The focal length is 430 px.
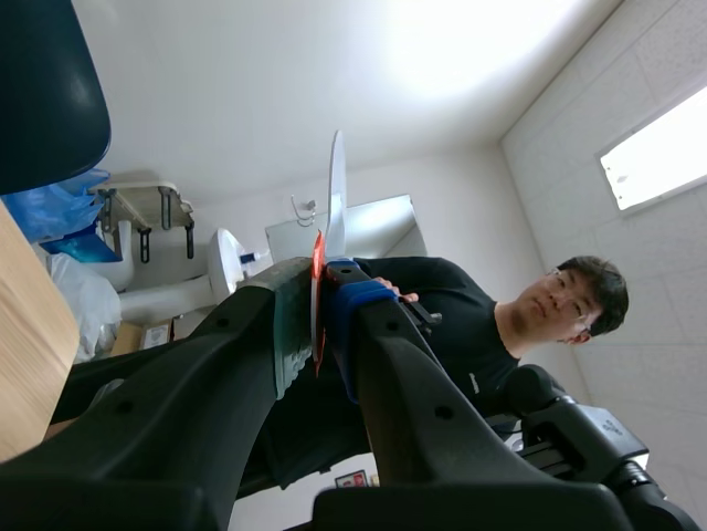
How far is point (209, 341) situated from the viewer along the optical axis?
81 millimetres

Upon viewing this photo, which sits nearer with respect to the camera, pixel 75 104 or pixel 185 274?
pixel 75 104

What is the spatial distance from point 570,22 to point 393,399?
82.13 inches

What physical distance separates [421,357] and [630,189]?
2.151 metres

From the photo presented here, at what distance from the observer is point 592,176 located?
2059 millimetres

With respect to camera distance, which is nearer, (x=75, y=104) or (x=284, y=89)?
(x=75, y=104)

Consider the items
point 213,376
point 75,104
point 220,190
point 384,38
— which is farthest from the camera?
point 220,190

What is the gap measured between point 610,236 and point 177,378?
2.345 m

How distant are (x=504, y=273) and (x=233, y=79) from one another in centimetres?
192.3

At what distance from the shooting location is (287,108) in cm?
183.6

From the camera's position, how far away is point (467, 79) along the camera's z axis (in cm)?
196.0

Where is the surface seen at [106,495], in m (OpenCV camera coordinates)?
(-0.026, 0.023, 0.043)

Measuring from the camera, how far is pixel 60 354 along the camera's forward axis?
0.489m

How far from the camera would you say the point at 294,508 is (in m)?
2.280

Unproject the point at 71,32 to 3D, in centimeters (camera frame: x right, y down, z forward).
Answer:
(-40.6, -32.3, 59.7)

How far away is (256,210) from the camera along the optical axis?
2659 mm

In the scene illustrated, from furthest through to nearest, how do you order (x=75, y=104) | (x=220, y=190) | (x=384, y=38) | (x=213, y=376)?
(x=220, y=190), (x=384, y=38), (x=75, y=104), (x=213, y=376)

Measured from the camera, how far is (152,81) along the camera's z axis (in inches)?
57.20

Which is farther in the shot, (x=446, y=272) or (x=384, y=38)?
(x=384, y=38)

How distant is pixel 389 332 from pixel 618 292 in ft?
3.054

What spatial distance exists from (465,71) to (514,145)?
0.893 metres

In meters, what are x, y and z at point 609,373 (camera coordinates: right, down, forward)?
(1.359, 0.603, 2.340)

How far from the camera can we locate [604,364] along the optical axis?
236.3cm
